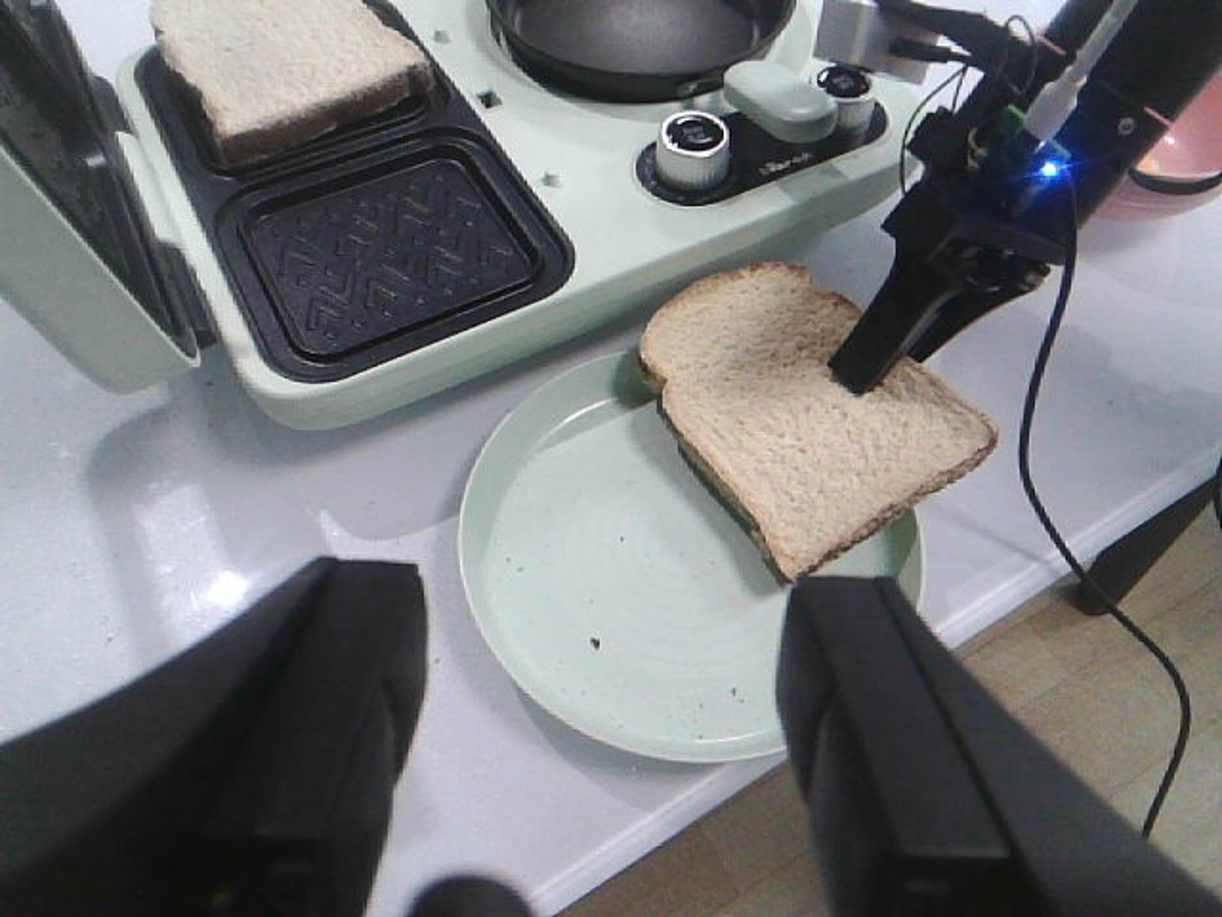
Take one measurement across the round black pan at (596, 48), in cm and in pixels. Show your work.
True size: about 12.8 cm
Edges: (510, 50), (764, 50)
Size in the image = 764 - 510 = 254 px
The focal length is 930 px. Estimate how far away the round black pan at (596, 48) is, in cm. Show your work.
Distance from the camera = focal length * true size / size in the image = 930 * 12.8 / 254 = 46.9 cm
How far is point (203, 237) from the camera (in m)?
0.406
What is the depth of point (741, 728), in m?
0.344
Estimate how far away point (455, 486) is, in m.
0.408
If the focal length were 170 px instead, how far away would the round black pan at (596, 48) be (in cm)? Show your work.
Distance from the camera = focal length * true size / size in the image = 170 * 12.8 / 254 = 8.6 cm
